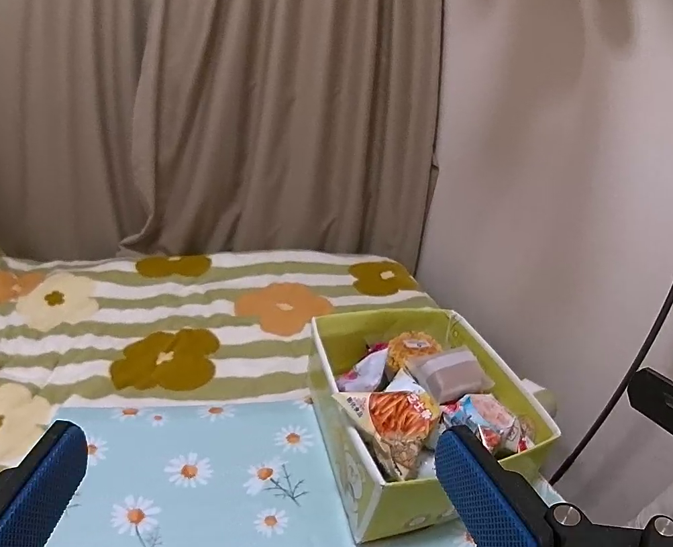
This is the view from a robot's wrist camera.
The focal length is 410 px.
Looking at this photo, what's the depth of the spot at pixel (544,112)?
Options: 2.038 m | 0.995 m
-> 0.995 m
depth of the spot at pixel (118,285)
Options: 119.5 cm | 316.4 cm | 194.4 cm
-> 119.5 cm
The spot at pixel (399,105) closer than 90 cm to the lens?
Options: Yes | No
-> No
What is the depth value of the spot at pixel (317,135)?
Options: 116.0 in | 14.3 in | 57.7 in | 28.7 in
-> 57.7 in
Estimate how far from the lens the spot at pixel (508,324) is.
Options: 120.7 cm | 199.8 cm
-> 120.7 cm
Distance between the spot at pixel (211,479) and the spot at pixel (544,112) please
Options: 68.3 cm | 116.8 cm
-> 116.8 cm
